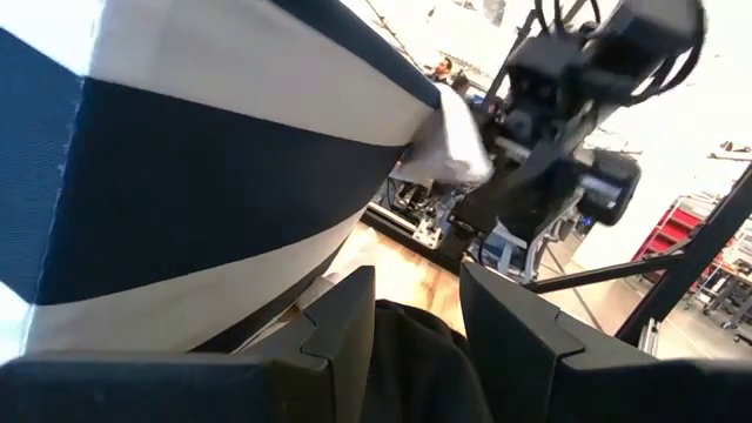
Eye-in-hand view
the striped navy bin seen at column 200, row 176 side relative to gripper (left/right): left
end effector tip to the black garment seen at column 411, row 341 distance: 13.1 cm
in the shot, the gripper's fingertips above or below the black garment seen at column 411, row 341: above
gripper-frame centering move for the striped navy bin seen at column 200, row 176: 6.4 cm to the left, 2.7 cm up
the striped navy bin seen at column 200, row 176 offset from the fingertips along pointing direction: 1.5 cm
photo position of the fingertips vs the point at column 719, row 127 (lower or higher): lower
